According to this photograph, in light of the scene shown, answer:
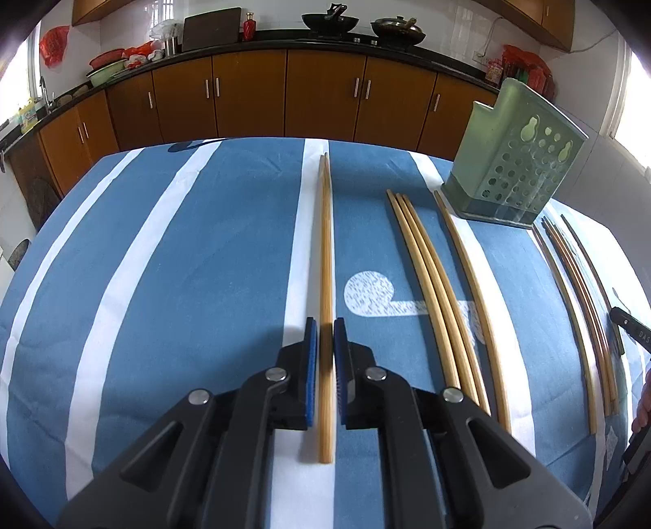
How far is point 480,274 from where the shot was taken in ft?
0.55

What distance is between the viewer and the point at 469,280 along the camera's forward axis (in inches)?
6.35

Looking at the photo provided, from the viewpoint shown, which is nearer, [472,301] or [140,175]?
[472,301]

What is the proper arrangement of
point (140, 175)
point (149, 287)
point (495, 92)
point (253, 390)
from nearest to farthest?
point (253, 390), point (149, 287), point (140, 175), point (495, 92)

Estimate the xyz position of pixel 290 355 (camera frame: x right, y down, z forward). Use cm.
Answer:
(-1.3, 3.4, 9.1)

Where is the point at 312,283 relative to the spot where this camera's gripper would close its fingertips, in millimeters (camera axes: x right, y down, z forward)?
(-7, -24, 18)

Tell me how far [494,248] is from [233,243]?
0.22 meters

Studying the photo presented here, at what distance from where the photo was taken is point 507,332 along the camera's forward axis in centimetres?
13.7

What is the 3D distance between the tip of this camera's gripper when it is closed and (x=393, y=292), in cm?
5.0

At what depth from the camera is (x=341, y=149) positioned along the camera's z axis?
26.7 cm

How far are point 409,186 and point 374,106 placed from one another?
112.8 centimetres

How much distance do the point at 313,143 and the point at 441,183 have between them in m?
0.15

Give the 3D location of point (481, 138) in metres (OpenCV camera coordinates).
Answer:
(0.136, -0.109, 0.164)

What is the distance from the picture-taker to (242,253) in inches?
6.21

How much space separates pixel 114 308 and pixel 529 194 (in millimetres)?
368

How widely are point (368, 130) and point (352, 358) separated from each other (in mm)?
1353

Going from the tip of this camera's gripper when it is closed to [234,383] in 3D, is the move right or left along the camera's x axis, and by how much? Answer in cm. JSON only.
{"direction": "left", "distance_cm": 4.4}

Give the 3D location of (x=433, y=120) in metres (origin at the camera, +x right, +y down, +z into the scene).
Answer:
(0.596, -0.794, 1.106)

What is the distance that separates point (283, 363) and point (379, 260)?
10.4 centimetres

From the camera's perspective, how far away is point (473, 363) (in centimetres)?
11.8

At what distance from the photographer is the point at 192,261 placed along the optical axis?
0.490 ft

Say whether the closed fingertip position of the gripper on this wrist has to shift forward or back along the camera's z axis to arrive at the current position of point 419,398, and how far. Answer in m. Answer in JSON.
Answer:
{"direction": "back", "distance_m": 0.060}

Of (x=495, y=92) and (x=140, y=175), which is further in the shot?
(x=495, y=92)

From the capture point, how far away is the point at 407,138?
1210 millimetres

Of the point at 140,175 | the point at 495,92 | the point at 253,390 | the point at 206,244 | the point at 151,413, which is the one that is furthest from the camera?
the point at 495,92

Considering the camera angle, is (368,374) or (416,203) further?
(416,203)

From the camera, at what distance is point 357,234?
0.18 meters
